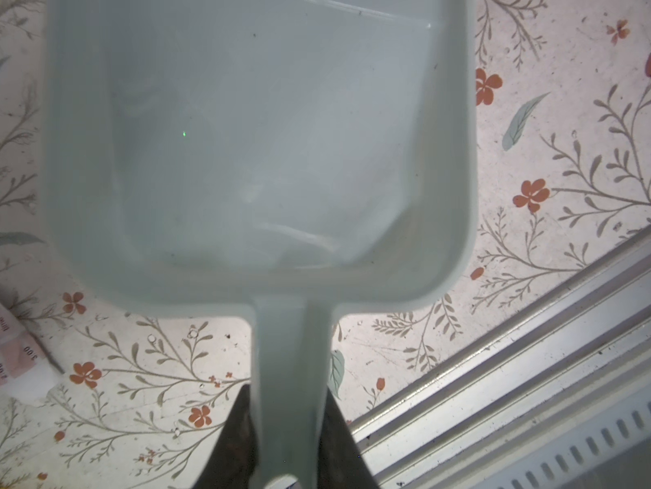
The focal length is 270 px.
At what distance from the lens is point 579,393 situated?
21.2 centimetres

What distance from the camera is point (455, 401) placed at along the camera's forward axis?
7.91 inches

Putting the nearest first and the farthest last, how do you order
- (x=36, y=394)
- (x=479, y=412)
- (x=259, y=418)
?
1. (x=259, y=418)
2. (x=36, y=394)
3. (x=479, y=412)

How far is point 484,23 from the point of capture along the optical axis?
5.93 inches

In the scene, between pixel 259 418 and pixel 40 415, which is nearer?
pixel 259 418

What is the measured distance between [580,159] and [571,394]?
14.3cm

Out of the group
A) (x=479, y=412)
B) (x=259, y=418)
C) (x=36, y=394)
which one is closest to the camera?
(x=259, y=418)

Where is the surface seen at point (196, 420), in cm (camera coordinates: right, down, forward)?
(-8.7, 11.1, 17.4)

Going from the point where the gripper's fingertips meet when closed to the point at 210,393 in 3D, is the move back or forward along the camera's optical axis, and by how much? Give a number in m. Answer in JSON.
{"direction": "forward", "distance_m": 0.078}

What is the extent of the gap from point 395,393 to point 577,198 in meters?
0.152

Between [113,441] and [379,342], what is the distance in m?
0.190

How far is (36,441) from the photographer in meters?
0.159

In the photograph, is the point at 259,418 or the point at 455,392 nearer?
the point at 259,418

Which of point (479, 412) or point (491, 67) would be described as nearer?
point (491, 67)

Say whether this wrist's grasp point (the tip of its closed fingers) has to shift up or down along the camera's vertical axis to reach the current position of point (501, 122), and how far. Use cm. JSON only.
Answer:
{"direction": "up", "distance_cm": 11.2}

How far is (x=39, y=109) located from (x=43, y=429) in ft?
0.632

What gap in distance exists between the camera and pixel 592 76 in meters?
0.166

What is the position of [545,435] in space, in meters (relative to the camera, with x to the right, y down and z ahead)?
(0.148, 0.123, 0.215)

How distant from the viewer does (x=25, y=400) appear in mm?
152

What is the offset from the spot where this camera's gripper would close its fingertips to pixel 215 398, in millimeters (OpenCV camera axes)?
(-58, 44, 79)

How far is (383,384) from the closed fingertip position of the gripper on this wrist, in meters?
0.116

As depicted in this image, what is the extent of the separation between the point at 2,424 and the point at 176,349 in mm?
134

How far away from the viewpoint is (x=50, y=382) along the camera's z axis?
0.145 meters

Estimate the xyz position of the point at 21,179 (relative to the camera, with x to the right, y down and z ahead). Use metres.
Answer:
(-0.166, -0.033, 0.126)

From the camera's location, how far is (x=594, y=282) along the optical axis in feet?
0.637

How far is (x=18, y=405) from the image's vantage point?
15.2cm

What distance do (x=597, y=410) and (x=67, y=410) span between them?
355 mm
